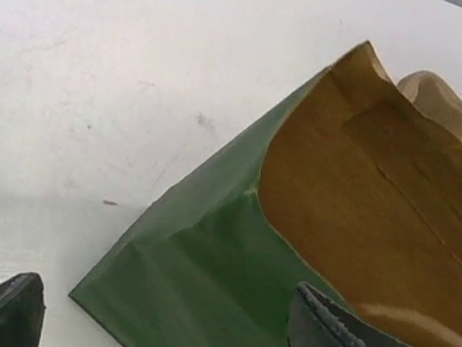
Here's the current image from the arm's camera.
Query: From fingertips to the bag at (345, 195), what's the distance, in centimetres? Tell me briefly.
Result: From the end effector fingertips to the bag at (345, 195) it is 21.5 centimeters.
